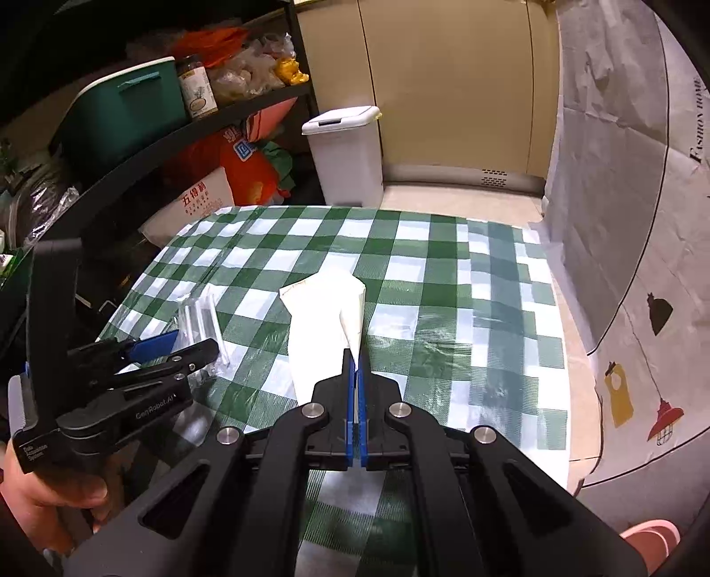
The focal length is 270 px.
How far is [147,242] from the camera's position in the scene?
382mm

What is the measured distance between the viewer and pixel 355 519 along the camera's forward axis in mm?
105

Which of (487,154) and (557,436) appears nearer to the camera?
(557,436)

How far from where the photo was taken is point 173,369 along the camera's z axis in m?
0.133

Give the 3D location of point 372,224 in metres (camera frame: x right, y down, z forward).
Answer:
(0.018, -0.070, 0.284)

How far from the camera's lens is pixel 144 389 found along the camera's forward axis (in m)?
0.103

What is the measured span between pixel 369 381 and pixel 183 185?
0.579m

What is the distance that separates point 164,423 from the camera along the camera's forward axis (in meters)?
0.153

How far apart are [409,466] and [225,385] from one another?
0.155 metres

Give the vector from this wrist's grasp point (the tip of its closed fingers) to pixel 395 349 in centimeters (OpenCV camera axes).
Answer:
(2.6, 0.3, 4.8)

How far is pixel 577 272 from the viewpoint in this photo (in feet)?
1.644

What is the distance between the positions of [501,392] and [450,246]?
144mm

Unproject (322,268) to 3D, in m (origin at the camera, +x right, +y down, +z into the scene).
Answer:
(-0.029, -0.020, 0.246)

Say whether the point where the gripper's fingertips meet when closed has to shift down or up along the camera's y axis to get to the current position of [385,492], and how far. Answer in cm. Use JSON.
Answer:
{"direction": "down", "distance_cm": 7.0}

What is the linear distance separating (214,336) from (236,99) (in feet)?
2.176

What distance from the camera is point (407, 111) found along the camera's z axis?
0.764 metres

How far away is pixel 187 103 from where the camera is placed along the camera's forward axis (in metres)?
0.367

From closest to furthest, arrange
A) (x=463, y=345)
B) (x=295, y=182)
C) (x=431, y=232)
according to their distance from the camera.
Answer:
(x=463, y=345), (x=431, y=232), (x=295, y=182)

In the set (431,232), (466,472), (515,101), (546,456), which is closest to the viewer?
(466,472)

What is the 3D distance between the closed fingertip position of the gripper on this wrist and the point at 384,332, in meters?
0.062

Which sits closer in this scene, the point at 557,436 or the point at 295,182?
the point at 557,436

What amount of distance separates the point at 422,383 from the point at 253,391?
112 millimetres

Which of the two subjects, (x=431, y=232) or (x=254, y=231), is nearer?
(x=431, y=232)

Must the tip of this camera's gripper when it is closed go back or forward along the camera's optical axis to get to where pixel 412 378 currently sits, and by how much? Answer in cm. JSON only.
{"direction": "forward", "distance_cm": 3.1}

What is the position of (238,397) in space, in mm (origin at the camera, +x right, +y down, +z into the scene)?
(-81, 74, 167)

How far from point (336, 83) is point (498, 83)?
21.22 inches

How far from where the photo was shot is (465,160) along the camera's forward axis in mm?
847
